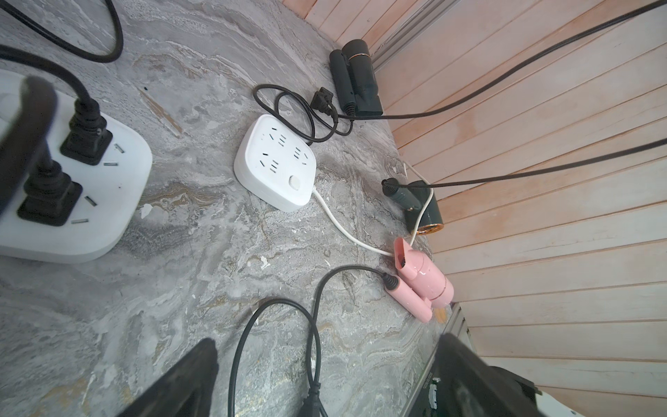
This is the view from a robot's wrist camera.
The maximum extent of the black blow dryer near 350,64 is roughly 158 mm.
Between the black blow dryer near 350,64 and the white power strip near 75,242, the nearer to the camera turns out to be the white power strip.
